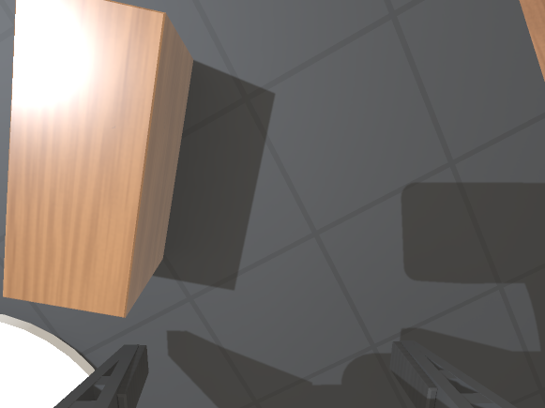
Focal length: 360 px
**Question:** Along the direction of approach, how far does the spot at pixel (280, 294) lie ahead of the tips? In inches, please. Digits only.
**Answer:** 0.6

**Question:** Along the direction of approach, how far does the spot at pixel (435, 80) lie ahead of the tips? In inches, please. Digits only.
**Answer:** 0.6

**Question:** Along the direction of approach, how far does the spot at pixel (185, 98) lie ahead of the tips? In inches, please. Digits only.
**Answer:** 0.4

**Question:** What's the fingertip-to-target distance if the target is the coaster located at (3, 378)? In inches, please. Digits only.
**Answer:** 3.5

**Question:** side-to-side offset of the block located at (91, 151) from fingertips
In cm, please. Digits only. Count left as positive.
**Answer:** 3.7

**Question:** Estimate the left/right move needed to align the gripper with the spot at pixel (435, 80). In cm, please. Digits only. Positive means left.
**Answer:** -4.7

